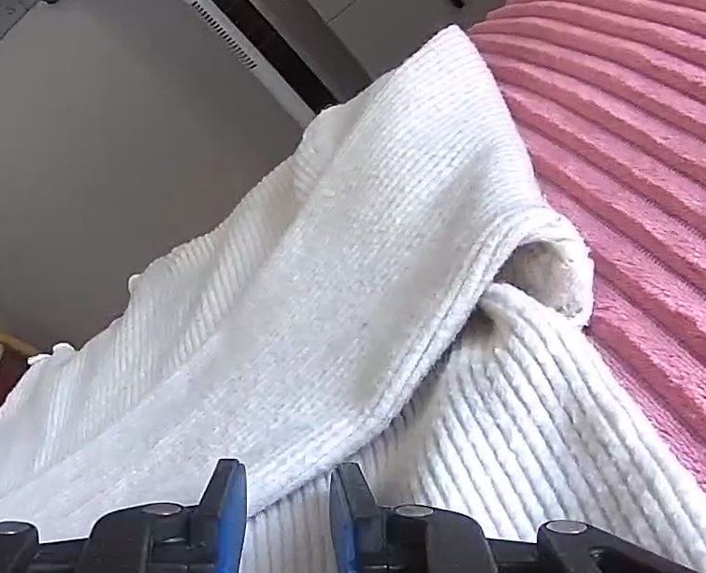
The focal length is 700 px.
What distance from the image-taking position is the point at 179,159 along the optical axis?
1691mm

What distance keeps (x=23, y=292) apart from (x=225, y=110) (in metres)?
0.761

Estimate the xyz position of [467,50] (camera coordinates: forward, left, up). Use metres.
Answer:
(0.239, -0.042, 0.085)

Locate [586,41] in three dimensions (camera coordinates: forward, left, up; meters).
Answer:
(0.242, -0.090, 0.092)

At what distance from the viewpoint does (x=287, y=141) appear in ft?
5.603

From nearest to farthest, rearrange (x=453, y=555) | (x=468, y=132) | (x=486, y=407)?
(x=453, y=555) → (x=486, y=407) → (x=468, y=132)

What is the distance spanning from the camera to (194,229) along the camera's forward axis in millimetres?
1791

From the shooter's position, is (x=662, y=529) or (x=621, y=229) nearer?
(x=662, y=529)

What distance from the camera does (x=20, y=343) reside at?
176.4 centimetres

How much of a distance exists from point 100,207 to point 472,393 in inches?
67.77

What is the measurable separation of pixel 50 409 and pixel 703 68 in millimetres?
331

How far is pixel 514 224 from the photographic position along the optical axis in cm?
15.5

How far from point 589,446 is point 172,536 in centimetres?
8.0

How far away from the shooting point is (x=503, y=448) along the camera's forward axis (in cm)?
13.7

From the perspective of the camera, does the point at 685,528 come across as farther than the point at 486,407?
No

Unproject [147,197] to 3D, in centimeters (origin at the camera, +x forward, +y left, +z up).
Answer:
(172.4, 52.4, 23.2)

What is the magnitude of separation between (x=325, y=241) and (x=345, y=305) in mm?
31

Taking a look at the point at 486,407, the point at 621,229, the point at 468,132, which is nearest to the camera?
the point at 486,407

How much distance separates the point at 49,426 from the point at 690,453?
295 millimetres

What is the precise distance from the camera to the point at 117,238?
1761 millimetres

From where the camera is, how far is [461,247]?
166 millimetres

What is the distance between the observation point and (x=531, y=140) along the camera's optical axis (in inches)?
8.81

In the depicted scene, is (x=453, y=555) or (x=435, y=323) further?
(x=435, y=323)
